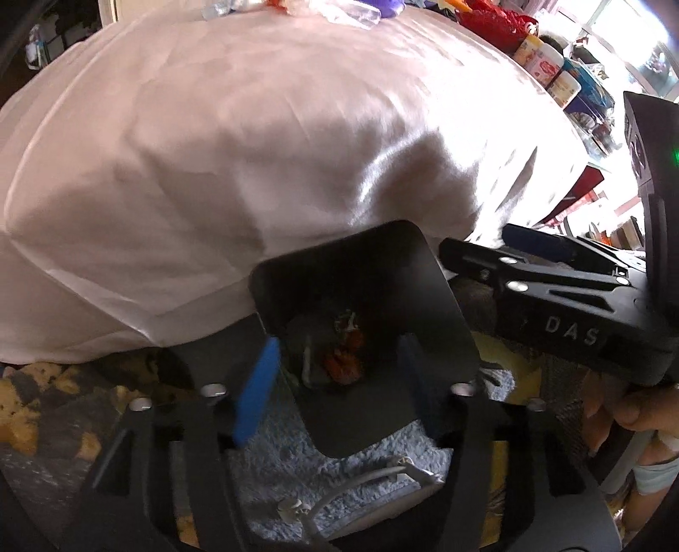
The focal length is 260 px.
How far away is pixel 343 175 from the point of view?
0.487 feet

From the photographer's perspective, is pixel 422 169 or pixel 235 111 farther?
pixel 422 169

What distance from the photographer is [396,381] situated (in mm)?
220

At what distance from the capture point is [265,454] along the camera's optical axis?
0.35 m

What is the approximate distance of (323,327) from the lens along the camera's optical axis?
0.731ft

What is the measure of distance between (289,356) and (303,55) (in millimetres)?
224

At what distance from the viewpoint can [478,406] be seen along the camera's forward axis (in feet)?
0.23

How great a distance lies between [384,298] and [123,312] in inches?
9.82

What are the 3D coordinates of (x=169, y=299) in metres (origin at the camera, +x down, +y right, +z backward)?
(0.024, -0.157, -0.202)

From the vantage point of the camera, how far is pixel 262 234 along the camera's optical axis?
0.18 m

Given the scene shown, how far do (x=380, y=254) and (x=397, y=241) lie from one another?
0.081 feet

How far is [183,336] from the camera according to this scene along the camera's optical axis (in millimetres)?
259

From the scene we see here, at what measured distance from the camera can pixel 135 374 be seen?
292mm

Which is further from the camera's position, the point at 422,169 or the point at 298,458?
the point at 298,458

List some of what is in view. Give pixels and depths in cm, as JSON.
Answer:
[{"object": "pale grey-blue fluffy rug", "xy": [364, 467], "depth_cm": 37.4}]

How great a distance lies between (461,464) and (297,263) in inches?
8.13

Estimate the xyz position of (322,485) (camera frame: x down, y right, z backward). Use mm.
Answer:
(371, -32, -346)

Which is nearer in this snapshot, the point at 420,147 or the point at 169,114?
the point at 169,114
